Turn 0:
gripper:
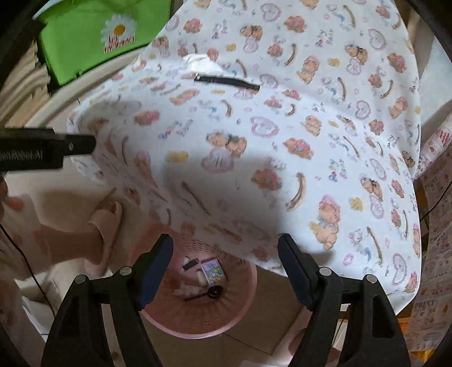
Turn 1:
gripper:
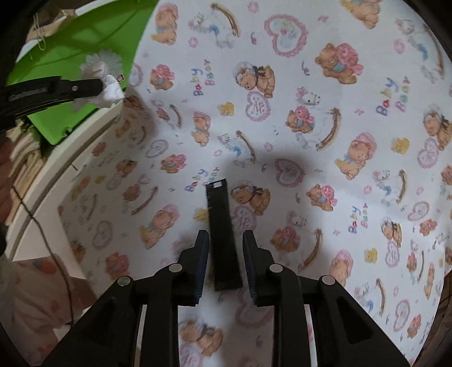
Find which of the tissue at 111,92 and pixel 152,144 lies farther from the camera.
pixel 152,144
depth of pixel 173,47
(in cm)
11.7 cm
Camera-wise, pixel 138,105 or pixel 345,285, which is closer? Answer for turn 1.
pixel 345,285
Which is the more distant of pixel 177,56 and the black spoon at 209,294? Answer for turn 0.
the black spoon at 209,294
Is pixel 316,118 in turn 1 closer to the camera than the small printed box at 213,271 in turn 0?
yes
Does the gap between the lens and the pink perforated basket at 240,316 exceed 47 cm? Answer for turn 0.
no
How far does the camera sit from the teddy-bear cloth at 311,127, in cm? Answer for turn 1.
12.2 cm
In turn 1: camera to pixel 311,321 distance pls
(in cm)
9.2 cm
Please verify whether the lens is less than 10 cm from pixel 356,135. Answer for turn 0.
no
